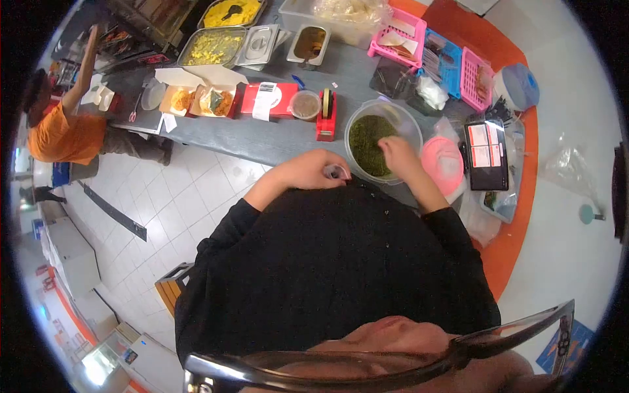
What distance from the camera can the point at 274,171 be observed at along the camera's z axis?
0.360m

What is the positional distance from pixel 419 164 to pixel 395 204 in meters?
0.145

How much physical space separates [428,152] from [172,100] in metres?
0.992

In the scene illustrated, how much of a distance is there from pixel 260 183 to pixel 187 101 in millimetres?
566

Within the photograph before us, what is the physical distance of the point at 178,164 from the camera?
4.769 ft

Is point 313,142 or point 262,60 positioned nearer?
point 262,60

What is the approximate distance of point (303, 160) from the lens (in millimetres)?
361

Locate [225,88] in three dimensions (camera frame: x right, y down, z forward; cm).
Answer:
(-35.2, -39.0, 62.6)

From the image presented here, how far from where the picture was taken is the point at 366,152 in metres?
0.569

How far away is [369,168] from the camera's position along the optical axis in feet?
1.890

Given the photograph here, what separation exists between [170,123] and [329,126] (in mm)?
656

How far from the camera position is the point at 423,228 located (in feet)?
1.258

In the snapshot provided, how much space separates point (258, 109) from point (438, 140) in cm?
62.1

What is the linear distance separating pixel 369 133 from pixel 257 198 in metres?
0.380

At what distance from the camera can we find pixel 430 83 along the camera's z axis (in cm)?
55.1

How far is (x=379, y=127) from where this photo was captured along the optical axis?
57.4cm

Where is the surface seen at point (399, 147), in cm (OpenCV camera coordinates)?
(18.8, -10.4, 44.1)

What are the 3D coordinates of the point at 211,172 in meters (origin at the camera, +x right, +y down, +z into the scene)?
(-0.861, -0.159, 1.448)

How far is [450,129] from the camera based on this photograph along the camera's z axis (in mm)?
638

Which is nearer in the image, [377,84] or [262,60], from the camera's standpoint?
[262,60]
